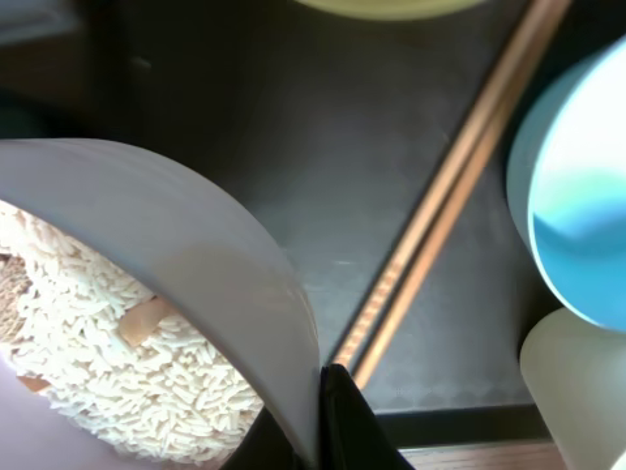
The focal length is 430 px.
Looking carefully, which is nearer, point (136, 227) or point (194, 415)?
point (136, 227)

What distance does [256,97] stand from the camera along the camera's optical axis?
0.183 meters

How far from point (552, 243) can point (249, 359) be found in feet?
0.591

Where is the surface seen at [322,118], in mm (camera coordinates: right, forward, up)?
(4, 186, 51)

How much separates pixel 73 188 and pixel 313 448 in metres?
0.057

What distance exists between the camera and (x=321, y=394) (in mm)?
83

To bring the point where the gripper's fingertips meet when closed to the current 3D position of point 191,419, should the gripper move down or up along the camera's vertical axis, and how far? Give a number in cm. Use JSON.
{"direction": "down", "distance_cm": 2.3}

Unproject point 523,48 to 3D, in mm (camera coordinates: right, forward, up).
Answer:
(88, 176, 78)

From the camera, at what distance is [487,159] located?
0.191m

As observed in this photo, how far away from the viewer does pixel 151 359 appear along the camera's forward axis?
13.1cm

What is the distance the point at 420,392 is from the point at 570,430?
0.256 feet

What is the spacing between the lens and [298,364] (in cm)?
8.1

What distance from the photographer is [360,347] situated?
0.220 m

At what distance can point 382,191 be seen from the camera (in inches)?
7.71

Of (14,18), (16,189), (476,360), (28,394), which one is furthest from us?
(476,360)

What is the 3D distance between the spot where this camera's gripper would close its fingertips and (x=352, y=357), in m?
0.132

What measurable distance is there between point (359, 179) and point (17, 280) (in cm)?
13.5

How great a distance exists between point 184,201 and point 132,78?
0.391 feet

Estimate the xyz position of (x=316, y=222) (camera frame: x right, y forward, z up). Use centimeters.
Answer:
(0.1, 20.0, 0.6)

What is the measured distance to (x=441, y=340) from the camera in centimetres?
22.1

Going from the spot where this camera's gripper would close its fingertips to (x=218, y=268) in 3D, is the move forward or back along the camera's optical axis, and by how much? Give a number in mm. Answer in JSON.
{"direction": "back", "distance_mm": 18}

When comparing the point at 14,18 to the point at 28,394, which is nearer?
the point at 28,394

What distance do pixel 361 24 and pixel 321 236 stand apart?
0.307ft

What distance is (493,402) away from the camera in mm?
234

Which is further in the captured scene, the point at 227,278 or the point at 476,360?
the point at 476,360

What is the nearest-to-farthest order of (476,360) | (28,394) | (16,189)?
1. (16,189)
2. (28,394)
3. (476,360)

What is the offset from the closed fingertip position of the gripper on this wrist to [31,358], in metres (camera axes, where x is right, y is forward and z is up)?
(-0.082, 0.030, -0.003)
